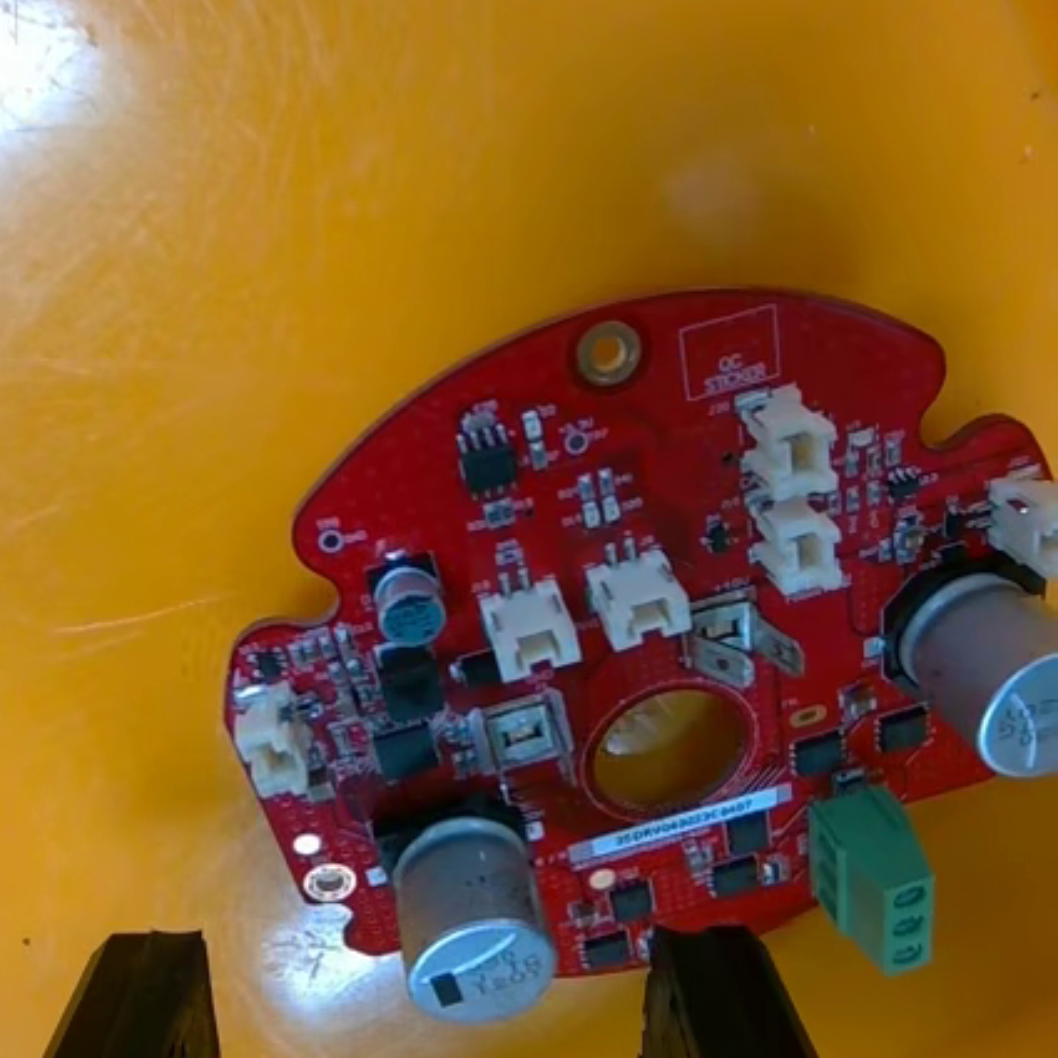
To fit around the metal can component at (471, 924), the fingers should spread 15 millimetres.
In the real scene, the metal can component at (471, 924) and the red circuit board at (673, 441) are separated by 52 millimetres, point to point.
